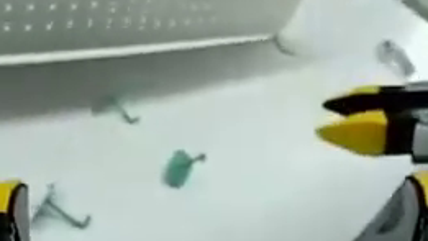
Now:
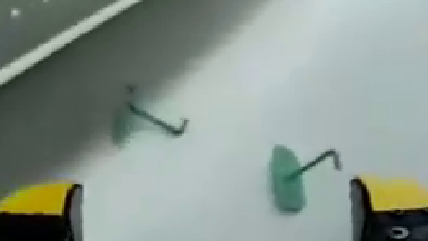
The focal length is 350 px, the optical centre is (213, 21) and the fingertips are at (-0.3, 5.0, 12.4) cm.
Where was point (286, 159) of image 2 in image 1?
[182, 157]
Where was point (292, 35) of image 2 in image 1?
[233, 105]
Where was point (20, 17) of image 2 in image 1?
[51, 30]
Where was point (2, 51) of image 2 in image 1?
[35, 44]
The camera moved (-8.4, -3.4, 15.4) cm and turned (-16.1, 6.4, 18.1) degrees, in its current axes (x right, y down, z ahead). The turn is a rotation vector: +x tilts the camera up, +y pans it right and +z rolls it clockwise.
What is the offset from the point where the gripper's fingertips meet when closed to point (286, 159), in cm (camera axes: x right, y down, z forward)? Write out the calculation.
Match in image 1: (182, 157)
Lens distortion: significant, but it mostly cancels in the depth
Without the rotation = (182, 157) rotated by (16.1, -6.4, -18.1) degrees = (173, 63)
Disparity in x = 173 − 286 = -113 px
Pixels from centre = 173 − 213 = -40 px
Depth = (focal length × move right − pixels from centre × move ahead) ÷ disparity = (350 × (-8.4) − (-40) × 15.4) ÷ (-113) = (-2940 − (-616)) ÷ (-113) = -2324 ÷ (-113) = 20.6 cm
Right of the camera ≈ 4.6 cm
Down from the camera ≈ 8.8 cm
From the fingertips = (right, down, depth) − fingertips = (4.6, 8.8, 20.6) − (-0.3, 5.0, 12.4) = (4.9, 3.8, 8.2) cm
Would the fingertips close on that exact spot? no
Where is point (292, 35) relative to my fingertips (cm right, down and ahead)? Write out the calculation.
Match in image 1: (233, 105)
Lens distortion: small
Without the rotation = (233, 105) rotated by (16.1, -6.4, -18.1) degrees = (203, 3)
Disparity in x = 203 − 292 = -89 px
Pixels from centre = 203 − 213 = -10 px
Depth = (focal length × move right − pixels from centre × move ahead) ÷ disparity = (350 × (-8.4) − (-10) × 15.4) ÷ (-89) = (-2940 − (-154)) ÷ (-89) = -2786 ÷ (-89) = 31.3 cm
Right of the camera = (x − centre x) × depth ÷ focal length = (292 − 213) × 31.3 ÷ 350 = 7.1 cm
Down from the camera = (y − centre y) × depth ÷ focal length = (35 − 21) × 31.3 ÷ 350 = 1.3 cm
From the fingertips = (right, down, depth) − fingertips = (7.1, 1.3, 31.3) − (-0.3, 5.0, 12.4) = (7.4, -3.7, 18.9) cm
Would the fingertips close on that exact spot? no
